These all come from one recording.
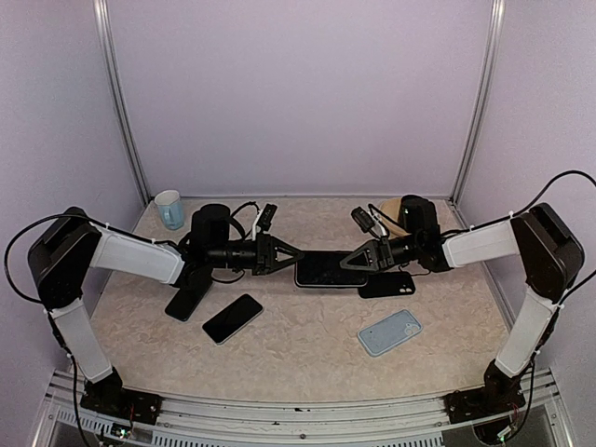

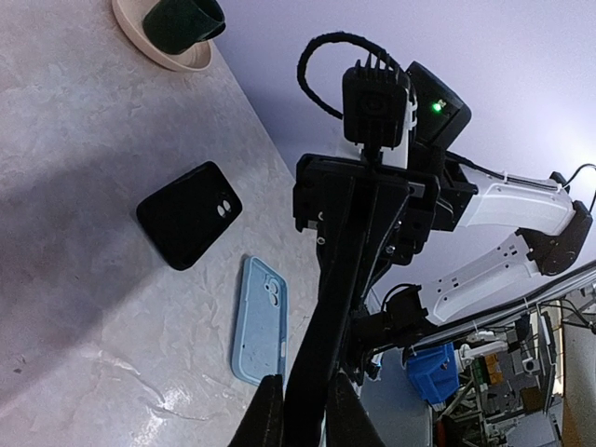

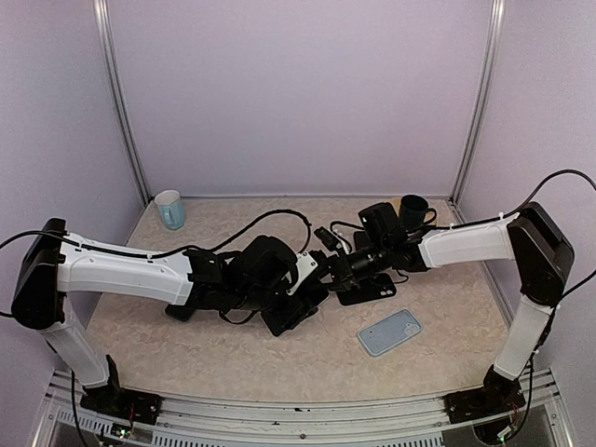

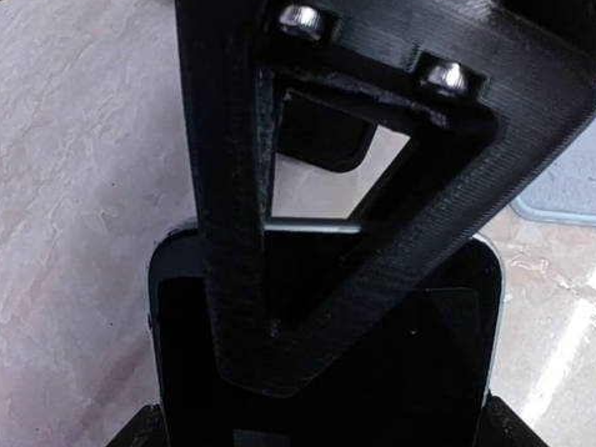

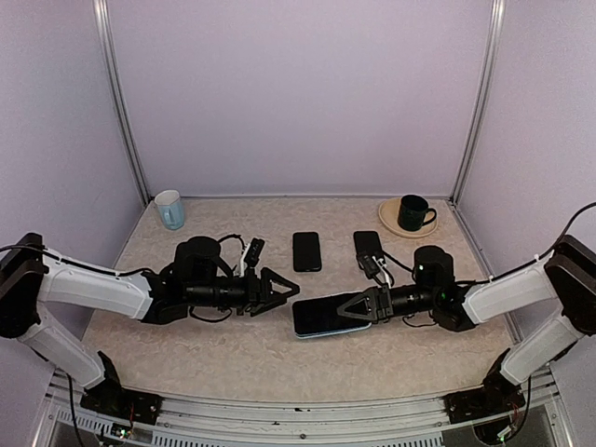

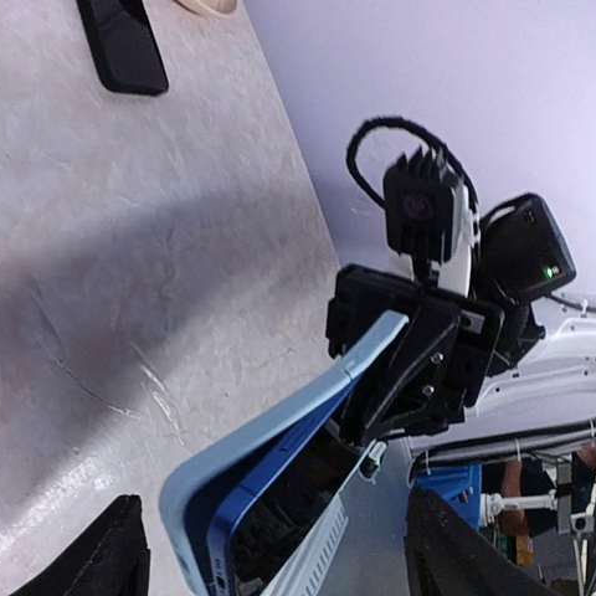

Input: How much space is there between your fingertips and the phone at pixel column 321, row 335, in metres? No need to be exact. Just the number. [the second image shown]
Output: 0.02
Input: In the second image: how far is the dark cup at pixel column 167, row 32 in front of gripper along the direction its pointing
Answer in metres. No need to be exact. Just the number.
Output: 0.37
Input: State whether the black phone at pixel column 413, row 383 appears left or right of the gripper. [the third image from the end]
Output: right
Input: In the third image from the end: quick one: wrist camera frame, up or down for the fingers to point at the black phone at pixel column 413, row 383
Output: up
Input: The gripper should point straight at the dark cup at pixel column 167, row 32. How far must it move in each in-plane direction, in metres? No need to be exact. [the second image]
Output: left: 0.17 / up: 0.16
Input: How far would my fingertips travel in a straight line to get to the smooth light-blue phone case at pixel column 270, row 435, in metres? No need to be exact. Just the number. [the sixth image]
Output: 0.04
